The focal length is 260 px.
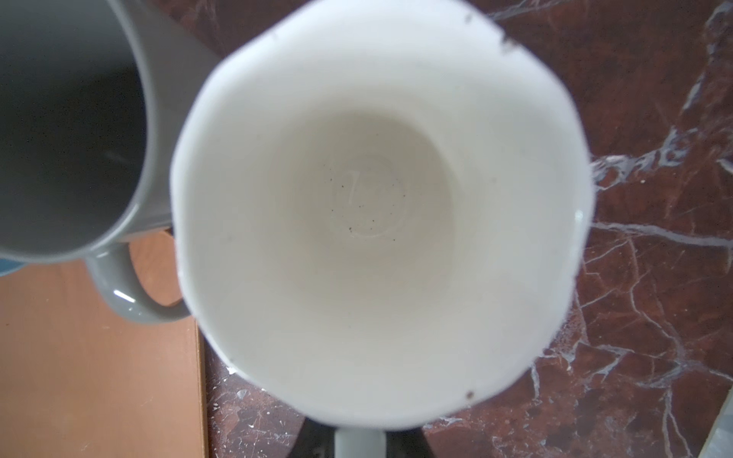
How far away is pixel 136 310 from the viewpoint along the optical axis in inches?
3.64

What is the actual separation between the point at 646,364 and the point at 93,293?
0.436m

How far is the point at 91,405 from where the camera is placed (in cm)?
22.0

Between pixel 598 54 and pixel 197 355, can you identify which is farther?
pixel 197 355

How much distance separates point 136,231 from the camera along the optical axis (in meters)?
0.075

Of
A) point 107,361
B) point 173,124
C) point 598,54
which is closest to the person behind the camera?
point 173,124

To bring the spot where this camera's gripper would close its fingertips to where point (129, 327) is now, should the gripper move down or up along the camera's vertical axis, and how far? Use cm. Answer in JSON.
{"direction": "down", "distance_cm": 2.0}

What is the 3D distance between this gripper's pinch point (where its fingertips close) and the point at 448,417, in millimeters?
177

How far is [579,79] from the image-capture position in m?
0.162

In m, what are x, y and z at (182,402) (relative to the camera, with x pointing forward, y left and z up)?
(0.217, 0.147, -0.135)

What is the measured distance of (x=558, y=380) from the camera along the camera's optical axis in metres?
0.210

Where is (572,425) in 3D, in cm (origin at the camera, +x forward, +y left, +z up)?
(21.9, -18.3, -15.4)

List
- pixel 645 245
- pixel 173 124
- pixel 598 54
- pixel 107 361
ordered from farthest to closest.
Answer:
pixel 107 361, pixel 645 245, pixel 598 54, pixel 173 124

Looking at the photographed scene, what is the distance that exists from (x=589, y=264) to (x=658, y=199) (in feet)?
0.191

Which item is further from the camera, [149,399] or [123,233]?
[149,399]

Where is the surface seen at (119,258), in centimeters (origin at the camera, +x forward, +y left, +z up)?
(8.5, 7.8, -0.8)

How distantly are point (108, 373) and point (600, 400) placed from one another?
0.408m

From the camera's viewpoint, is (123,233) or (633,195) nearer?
(123,233)

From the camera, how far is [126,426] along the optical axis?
224mm

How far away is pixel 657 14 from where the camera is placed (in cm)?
15.4

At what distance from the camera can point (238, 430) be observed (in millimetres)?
226

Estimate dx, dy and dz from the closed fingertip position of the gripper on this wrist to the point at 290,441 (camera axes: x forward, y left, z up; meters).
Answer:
(0.133, 0.057, -0.124)

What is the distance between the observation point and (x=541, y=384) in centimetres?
21.1

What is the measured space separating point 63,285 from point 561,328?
1.260ft

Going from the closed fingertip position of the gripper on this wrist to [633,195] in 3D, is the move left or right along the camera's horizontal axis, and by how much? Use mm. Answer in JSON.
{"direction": "right", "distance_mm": 191}

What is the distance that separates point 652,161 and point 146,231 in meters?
0.282

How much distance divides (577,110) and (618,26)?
0.047 metres
